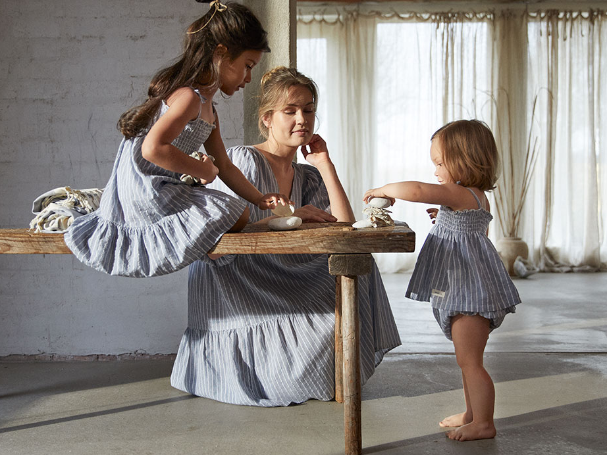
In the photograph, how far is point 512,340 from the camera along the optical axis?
396cm

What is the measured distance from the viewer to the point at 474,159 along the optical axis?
239cm

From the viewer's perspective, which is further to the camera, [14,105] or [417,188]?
[14,105]

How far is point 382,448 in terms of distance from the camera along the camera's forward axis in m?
2.23

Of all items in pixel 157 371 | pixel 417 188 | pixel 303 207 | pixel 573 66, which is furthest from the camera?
pixel 573 66

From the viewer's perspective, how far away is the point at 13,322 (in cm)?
349

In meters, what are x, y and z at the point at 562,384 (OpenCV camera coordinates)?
(1.14, 0.69, 2.96)

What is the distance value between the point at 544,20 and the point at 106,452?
6.98 meters

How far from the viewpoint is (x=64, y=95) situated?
3443 millimetres

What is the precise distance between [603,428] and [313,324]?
1.14 metres

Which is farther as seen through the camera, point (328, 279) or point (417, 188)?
point (328, 279)

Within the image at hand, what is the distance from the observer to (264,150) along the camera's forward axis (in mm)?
3070

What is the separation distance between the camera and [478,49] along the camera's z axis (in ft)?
24.8

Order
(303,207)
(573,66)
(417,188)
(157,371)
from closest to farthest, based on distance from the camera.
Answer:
(417,188)
(303,207)
(157,371)
(573,66)

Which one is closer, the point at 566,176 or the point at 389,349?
the point at 389,349

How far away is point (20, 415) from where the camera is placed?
260 cm

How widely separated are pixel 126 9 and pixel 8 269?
147 centimetres

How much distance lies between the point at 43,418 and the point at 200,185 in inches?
43.0

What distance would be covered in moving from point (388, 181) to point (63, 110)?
16.0 feet

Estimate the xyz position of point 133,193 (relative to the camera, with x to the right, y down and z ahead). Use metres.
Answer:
(-0.58, -0.11, 2.28)

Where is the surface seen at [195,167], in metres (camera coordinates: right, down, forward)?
(-0.36, -0.20, 2.24)

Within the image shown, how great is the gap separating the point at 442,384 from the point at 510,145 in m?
5.09

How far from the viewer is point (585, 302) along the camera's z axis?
17.8ft
